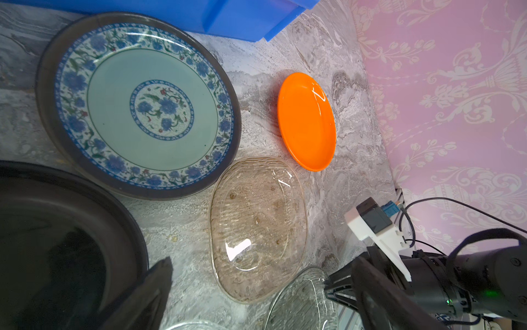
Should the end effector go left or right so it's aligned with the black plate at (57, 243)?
My answer: left.

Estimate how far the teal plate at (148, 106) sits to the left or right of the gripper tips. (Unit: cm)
Roughly 10.1 cm to the left for the teal plate at (148, 106).

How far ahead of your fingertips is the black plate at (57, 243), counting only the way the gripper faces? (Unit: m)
Around 0.022 m to go.

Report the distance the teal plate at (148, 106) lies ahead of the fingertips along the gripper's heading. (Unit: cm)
10.6 cm ahead.

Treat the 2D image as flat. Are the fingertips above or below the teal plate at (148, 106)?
The fingertips appear below the teal plate at (148, 106) in the 2D image.

